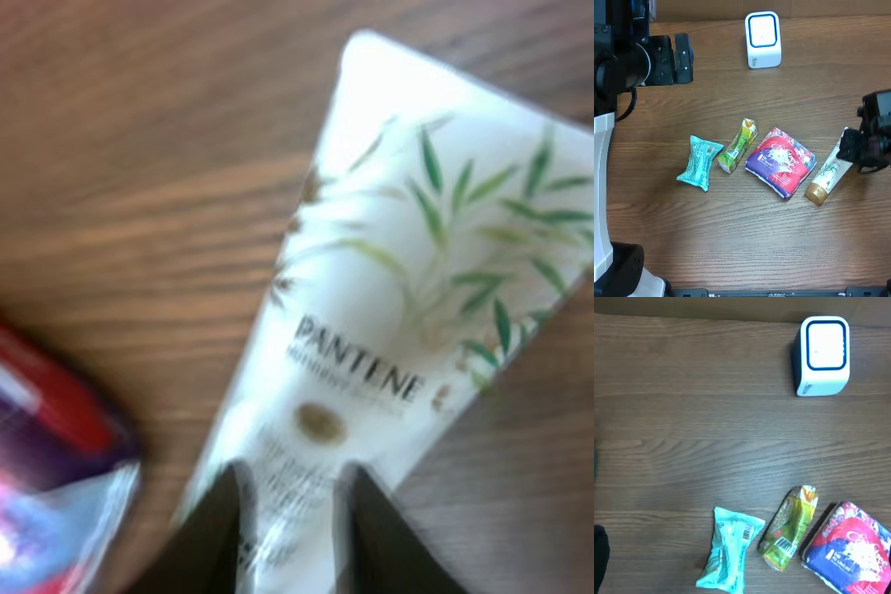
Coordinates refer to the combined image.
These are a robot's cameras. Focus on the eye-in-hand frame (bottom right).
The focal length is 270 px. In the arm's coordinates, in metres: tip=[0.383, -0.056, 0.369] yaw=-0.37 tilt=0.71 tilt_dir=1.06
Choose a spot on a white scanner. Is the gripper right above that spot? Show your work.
White scanner: pixel (823, 354)
Going straight down, the gripper lands at: (718, 518)
Offset right in the picture ≈ 0.174 m
Offset up in the picture ≈ 0.279 m
Picture right, in the arm's axes = (cos(yaw), sin(yaw)) = (cos(-0.37), sin(-0.37)) = (0.932, -0.362)
Picture up, in the arm's axes = (-sin(yaw), cos(yaw)) = (0.362, 0.932)
Move = offset right × picture right + offset up × picture up = 0.174 × (0.932, -0.362) + 0.279 × (0.362, 0.932) = (0.263, 0.197) m
Target = tip + move = (0.383, -0.056) + (0.263, 0.197) = (0.646, 0.141) m
Length of the move = √(0.263² + 0.197²) = 0.329 m
Lined up (within 0.02 m)? 0.329 ≥ 0.02, so no
